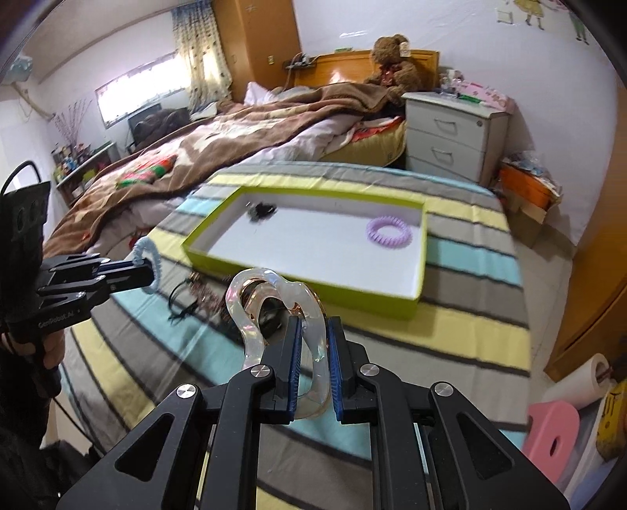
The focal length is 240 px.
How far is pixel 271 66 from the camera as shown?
1631 millimetres

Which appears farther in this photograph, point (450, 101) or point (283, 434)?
point (450, 101)

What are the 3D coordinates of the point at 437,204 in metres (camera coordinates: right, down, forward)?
(0.187, -0.087, 0.317)

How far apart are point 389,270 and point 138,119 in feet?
9.379

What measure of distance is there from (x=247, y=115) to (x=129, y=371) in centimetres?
161.8

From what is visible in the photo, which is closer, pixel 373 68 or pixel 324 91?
pixel 324 91

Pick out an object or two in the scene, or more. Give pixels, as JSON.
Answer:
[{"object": "tray", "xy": [306, 271]}]

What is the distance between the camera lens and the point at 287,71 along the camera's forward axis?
172.2 cm

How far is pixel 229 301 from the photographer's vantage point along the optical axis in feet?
0.415

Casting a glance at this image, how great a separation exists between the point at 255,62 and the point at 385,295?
2.328m

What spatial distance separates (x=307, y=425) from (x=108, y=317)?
30.6 cm

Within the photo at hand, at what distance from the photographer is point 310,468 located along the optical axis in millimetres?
126

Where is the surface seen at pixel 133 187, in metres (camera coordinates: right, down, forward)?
(-0.581, -0.247, 0.600)

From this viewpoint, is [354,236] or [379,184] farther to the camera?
[379,184]

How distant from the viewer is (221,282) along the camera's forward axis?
0.266 meters

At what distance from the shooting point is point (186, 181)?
0.646 meters

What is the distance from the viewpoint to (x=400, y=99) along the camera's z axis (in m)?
0.858

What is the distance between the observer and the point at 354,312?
21.7 centimetres
